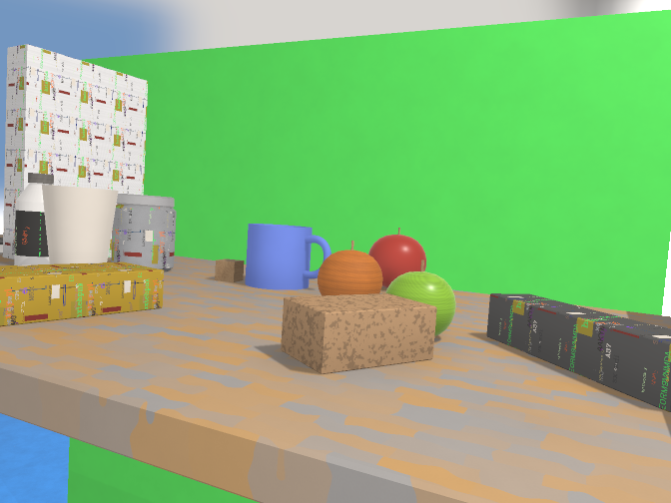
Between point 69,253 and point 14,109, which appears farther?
point 14,109

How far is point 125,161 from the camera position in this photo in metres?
0.906

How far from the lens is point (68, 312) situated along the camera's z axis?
43.2 centimetres

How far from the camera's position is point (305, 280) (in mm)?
676

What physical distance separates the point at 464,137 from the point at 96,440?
806 mm

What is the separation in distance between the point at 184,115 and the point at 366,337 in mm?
1046

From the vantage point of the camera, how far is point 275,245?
2.130ft

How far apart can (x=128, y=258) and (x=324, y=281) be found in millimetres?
341

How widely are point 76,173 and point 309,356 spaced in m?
0.665

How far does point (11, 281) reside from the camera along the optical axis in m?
0.399

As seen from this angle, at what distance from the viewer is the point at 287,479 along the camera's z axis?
0.724ft

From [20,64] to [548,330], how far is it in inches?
31.46

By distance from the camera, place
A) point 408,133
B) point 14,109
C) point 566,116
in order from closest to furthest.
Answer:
1. point 14,109
2. point 566,116
3. point 408,133

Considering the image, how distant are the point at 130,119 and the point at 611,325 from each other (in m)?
0.833

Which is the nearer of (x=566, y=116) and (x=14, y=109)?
(x=14, y=109)

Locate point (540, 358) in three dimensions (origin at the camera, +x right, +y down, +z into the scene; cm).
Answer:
(15.7, 8.2, 38.3)

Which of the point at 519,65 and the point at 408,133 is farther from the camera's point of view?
the point at 408,133

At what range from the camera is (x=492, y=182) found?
906 millimetres

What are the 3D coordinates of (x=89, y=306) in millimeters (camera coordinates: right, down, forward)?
(-204, 46, 444)

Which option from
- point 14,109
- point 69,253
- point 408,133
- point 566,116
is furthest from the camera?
point 408,133

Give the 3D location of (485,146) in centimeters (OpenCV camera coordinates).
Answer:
(27.2, -19.0, 91.0)

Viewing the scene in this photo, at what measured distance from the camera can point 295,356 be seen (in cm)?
35.0

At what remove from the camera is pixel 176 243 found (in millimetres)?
1260
